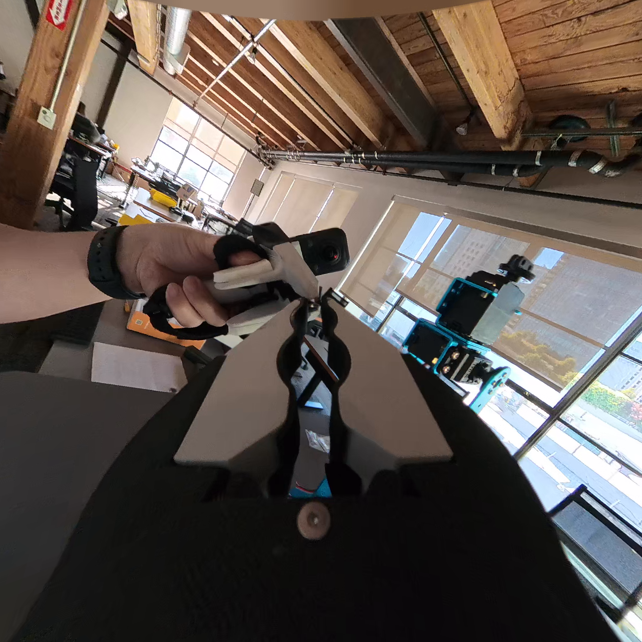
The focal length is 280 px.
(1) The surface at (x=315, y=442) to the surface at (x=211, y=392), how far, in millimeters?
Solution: About 471 millimeters.
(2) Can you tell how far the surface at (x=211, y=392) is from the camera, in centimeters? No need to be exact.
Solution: That's 8 centimeters.
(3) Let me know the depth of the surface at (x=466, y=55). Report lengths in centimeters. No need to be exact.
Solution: I'd say 221 centimeters.
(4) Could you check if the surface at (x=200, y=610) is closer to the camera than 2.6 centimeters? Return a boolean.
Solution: False
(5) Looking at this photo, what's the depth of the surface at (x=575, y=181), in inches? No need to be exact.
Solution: I'd say 118 inches.
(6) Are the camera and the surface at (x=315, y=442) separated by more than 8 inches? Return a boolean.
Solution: True
